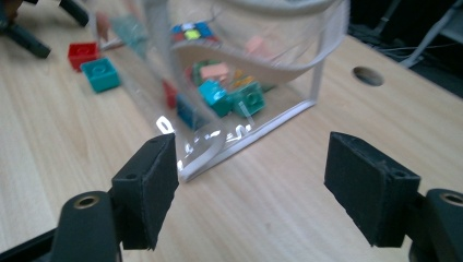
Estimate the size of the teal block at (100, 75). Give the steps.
True span ≈ 3.9 cm
Opposite edges: (95, 60), (105, 90)
Span in pixels = sqrt((105 - 95)^2 + (90 - 60)^2) = 32 px
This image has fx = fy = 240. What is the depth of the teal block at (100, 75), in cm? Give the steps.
Depth = focal length * true span / span in pixels = 240 * 3.9 / 32 = 29.2 cm
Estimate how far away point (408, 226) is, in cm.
6.5
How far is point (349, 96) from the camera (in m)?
0.34
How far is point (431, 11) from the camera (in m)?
1.59
